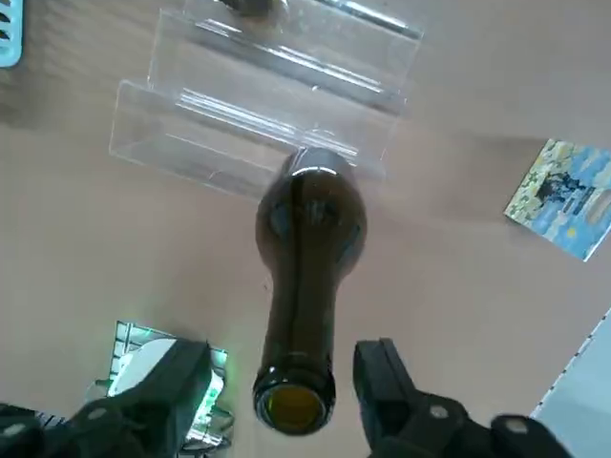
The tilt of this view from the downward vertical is 20°.
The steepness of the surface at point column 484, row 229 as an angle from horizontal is 0°.
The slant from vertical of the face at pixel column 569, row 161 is 6°.
